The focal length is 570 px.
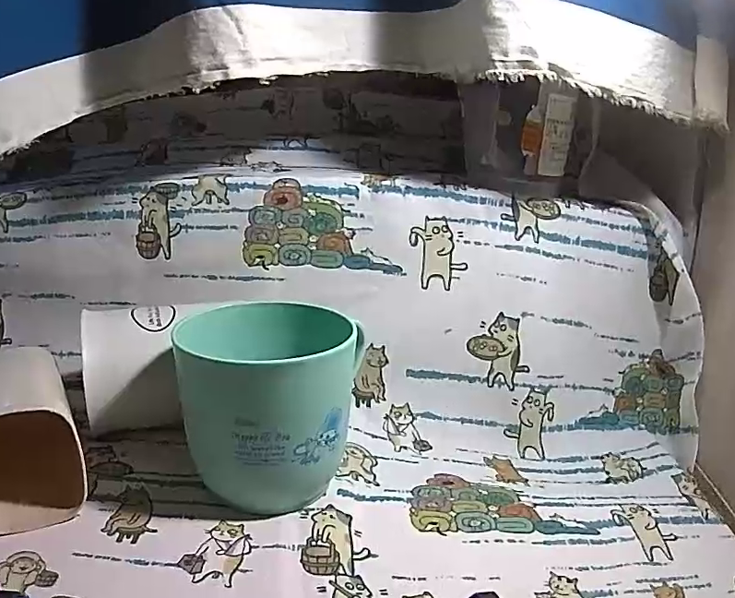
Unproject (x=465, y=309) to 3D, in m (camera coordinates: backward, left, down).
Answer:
(-0.396, -0.069, 0.006)

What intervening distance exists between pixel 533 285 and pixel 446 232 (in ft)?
0.23

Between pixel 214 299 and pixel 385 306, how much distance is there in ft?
0.40

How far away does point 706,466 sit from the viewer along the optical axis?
1.139 feet

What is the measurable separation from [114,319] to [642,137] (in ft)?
1.41

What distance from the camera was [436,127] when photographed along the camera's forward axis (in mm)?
521

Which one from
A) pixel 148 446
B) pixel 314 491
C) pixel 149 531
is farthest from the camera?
pixel 148 446

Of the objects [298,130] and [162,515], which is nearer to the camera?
[162,515]

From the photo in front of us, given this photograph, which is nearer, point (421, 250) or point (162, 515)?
point (162, 515)

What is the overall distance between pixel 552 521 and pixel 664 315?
0.21 m

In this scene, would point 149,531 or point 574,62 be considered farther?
point 574,62

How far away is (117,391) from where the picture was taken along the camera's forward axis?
0.966ft

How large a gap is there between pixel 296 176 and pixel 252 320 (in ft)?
0.41

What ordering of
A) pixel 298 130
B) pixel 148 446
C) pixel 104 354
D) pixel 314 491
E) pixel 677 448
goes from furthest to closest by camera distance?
pixel 298 130 → pixel 677 448 → pixel 148 446 → pixel 104 354 → pixel 314 491

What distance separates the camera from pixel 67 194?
0.37 m

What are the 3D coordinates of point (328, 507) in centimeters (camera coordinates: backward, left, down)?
(-27.7, 1.8, 10.6)

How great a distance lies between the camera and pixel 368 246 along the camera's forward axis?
0.39 metres

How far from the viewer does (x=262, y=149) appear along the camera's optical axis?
466mm

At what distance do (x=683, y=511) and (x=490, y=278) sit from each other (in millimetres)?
203

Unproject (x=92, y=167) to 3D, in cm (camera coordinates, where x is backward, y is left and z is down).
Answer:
(-44.0, 22.6, -12.4)

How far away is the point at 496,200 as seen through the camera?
0.39 metres

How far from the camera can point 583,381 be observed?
0.41m

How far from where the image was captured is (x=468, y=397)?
39.4 centimetres
